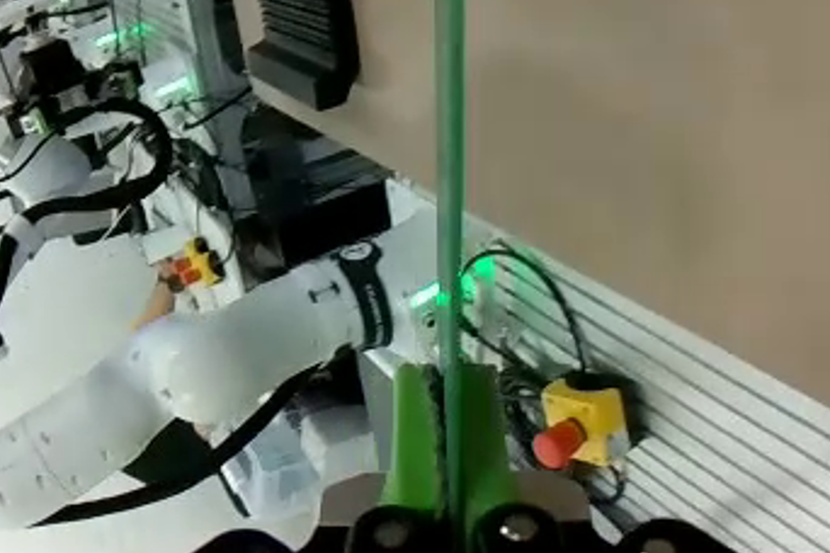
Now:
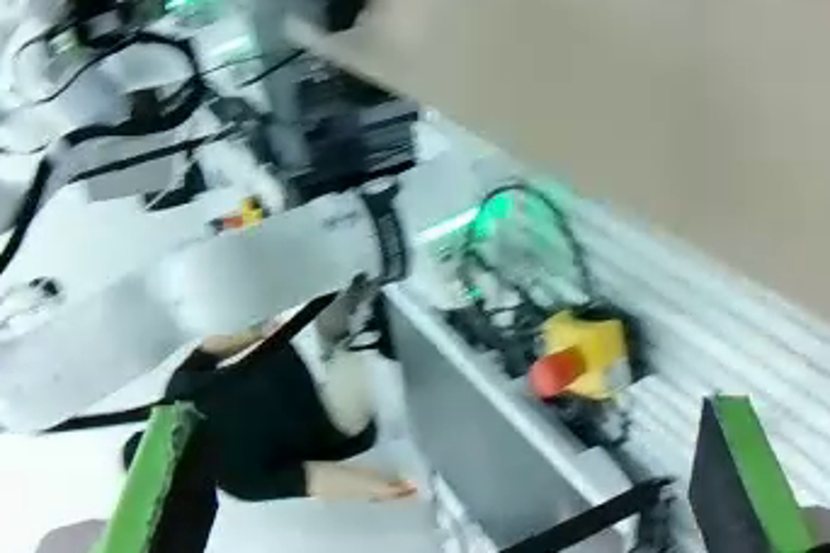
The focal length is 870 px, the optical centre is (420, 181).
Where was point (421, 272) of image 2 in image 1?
[402, 338]
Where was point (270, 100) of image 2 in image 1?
[215, 142]
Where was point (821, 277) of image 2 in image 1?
out of view
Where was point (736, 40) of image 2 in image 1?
[807, 168]
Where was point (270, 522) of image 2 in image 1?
out of view
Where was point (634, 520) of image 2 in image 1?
out of view
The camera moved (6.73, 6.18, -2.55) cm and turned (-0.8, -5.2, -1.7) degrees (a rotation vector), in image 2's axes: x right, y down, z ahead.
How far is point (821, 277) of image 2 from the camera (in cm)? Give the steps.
Match in image 1: out of view, so can't triangulate
Estimated depth ≈ 38.0 cm
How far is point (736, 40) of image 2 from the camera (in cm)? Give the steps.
Match in image 1: (807, 168)
Lens distortion: too large to triangulate
Estimated depth ≈ 39.1 cm
